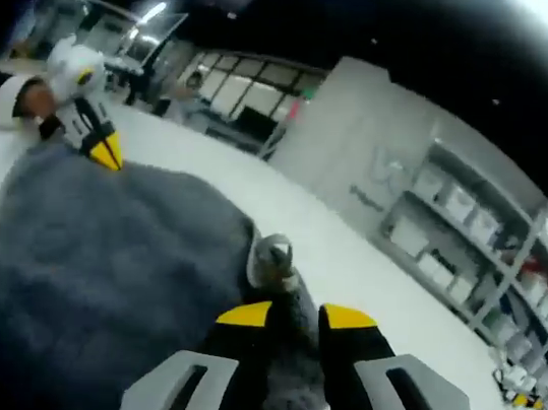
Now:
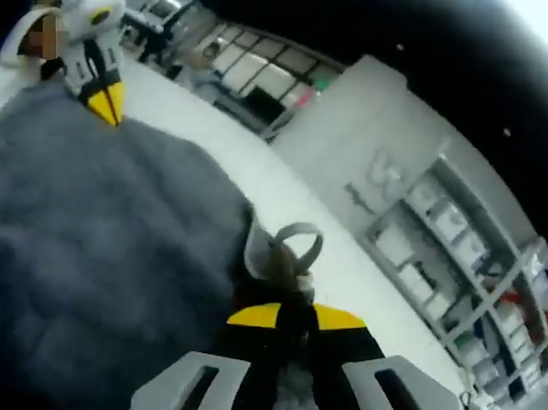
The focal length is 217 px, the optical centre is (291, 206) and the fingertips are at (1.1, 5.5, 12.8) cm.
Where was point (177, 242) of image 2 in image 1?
[187, 262]
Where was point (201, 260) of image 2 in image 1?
[211, 274]
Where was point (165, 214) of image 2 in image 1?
[173, 240]
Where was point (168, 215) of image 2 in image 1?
[176, 241]
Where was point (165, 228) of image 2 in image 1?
[174, 252]
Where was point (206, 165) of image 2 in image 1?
[207, 192]
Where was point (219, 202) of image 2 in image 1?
[221, 223]
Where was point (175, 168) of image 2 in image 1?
[177, 200]
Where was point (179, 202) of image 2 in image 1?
[185, 228]
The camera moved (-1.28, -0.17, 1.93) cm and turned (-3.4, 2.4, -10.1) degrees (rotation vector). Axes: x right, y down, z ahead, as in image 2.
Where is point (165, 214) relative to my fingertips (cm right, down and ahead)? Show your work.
In image 1: (173, 240)
Lens distortion: too large to triangulate
Depth by eye ≈ 15.3 cm
Right of the camera ≈ -10.2 cm
Down from the camera ≈ 0.7 cm
From the fingertips = (right, down, depth) - fingertips = (-10.2, 0.7, 15.3) - (1.1, 5.5, 12.8) = (-11.3, -4.8, 2.5) cm
Between the fingers? no
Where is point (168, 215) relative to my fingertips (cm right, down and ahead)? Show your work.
In image 1: (176, 241)
Lens distortion: too large to triangulate
Depth by eye ≈ 15.4 cm
Right of the camera ≈ -9.9 cm
Down from the camera ≈ 0.8 cm
From the fingertips = (right, down, depth) - fingertips = (-9.9, 0.8, 15.4) - (1.1, 5.5, 12.8) = (-11.0, -4.7, 2.6) cm
Between the fingers? no
